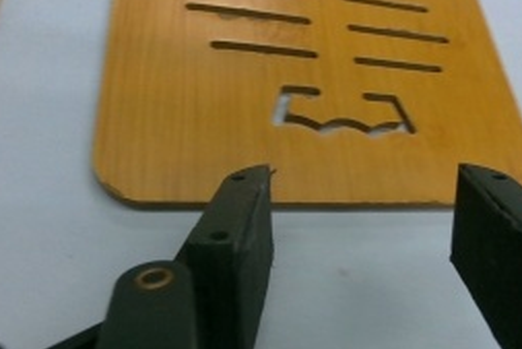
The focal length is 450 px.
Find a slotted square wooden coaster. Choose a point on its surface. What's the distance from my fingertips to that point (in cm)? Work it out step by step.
Where the fingertips would meet: pixel (364, 197), depth ≈ 11.4 cm
Slotted square wooden coaster: pixel (302, 58), depth ≈ 14.8 cm
Ahead = object depth − fingertip depth = 14.8 − 11.4 = 3.4 cm
Right of the fingertips ≈ -1.8 cm
Down from the fingertips ≈ -4.3 cm
Total distance = √(ahead² + right² + down²) = √(3.4² + (-1.8)² + (-4.3)²) = 5.8 cm
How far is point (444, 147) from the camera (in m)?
0.148
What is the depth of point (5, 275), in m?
0.098
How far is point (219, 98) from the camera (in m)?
0.132
